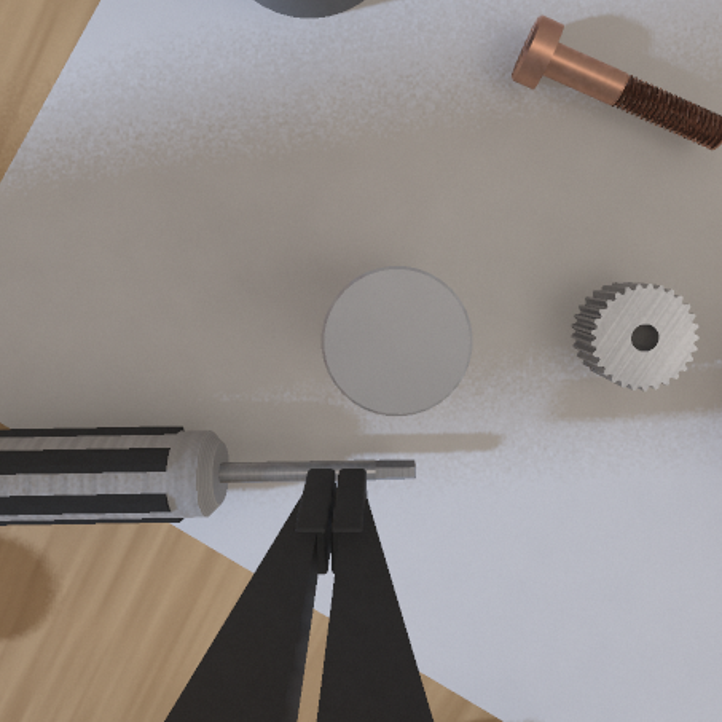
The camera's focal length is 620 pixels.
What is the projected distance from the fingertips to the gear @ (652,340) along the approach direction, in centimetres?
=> 2.5 cm
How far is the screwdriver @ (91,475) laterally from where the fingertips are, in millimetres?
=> left by 58 mm
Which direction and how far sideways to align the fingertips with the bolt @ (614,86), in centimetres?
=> right by 6.4 cm
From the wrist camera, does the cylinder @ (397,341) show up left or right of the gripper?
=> right
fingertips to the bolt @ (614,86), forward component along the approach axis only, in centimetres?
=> 3.8 cm
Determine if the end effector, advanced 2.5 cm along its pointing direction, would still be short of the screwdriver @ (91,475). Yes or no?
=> no
